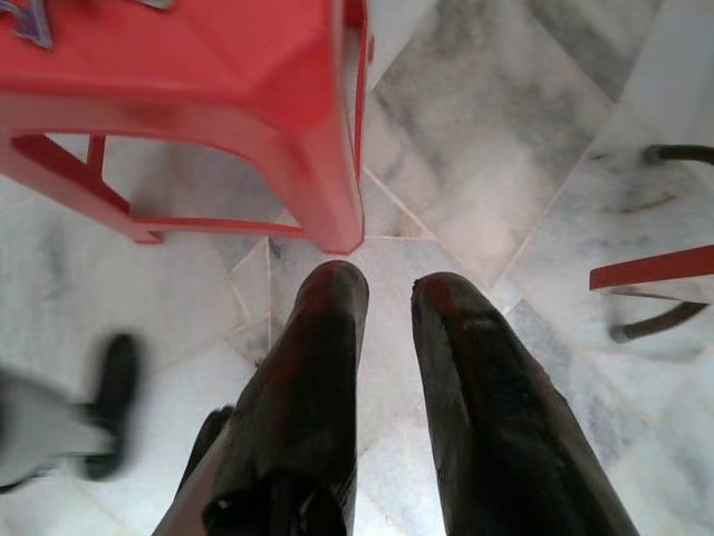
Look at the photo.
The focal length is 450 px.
> closer one? the stool at pixel <336, 168> / the surface at <401, 168>
The stool at pixel <336, 168>
> How far apart are the stool at pixel <336, 168> and the surface at <638, 369> in real space, point to point? Don't use digits.
Six hundred five millimetres
> For this image, is the camera closer to the surface at <242, 102> or not, when compared with the surface at <263, 252>?
Yep
> is the surface at <300, 39> nearer to camera compared to the surface at <653, 366>
Yep
> I'm wondering how far the surface at <401, 168> is from the surface at <179, 411>. Don't use digits.
Four hundred sixty-nine millimetres
> What's the spatial distance between the surface at <300, 39> and the surface at <653, 366>? Don't use digits.
Six hundred ninety-nine millimetres
> Distance from the surface at <242, 102> to the surface at <263, 252>? Don't use digits.
Four hundred forty-eight millimetres
> How far away does the surface at <179, 411> sit from the point where this was shot? Don't use digits.
Six hundred thirty-two millimetres
